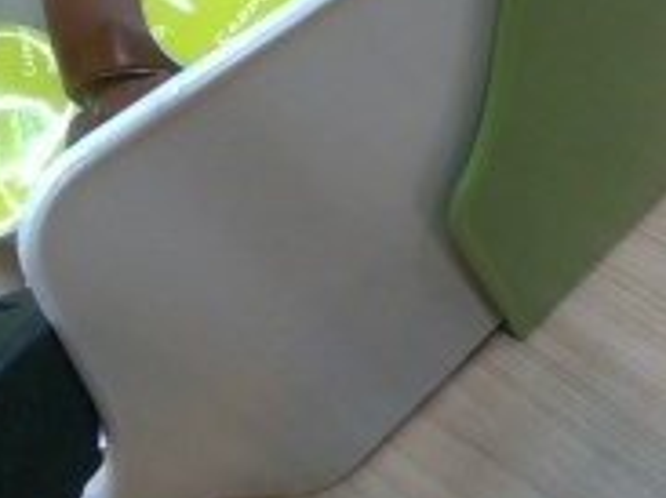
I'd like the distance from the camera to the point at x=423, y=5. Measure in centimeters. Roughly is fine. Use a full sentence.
In camera coordinates, the point at x=423, y=5 has a depth of 9 centimeters.
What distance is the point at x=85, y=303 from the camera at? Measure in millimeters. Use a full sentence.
The estimated depth of the point at x=85, y=303 from the camera is 80 millimeters.
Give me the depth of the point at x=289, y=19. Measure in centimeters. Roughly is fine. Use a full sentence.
From the lens, the point at x=289, y=19 is about 8 centimeters away.
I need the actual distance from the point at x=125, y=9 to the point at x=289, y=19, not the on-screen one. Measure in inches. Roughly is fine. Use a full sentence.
The 3D distance between the point at x=125, y=9 and the point at x=289, y=19 comes to 3 inches.
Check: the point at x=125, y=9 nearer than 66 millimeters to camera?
nope
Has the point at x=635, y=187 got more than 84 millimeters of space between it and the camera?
yep
